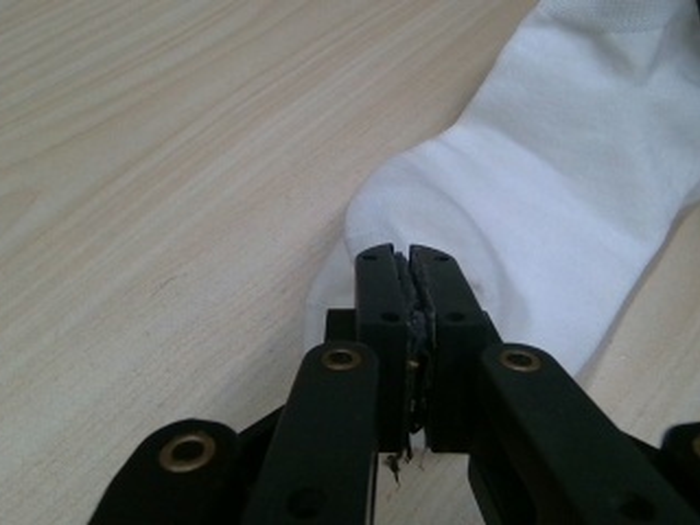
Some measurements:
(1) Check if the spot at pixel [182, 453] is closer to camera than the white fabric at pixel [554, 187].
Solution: Yes
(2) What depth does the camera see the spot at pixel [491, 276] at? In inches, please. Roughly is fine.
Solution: About 5 in
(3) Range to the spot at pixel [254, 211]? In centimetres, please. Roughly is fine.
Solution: About 16 cm
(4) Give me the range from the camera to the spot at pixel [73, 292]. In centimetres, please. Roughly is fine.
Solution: About 14 cm
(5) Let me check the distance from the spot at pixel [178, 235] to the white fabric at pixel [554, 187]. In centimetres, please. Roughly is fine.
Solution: About 13 cm
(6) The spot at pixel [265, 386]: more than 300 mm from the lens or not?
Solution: No
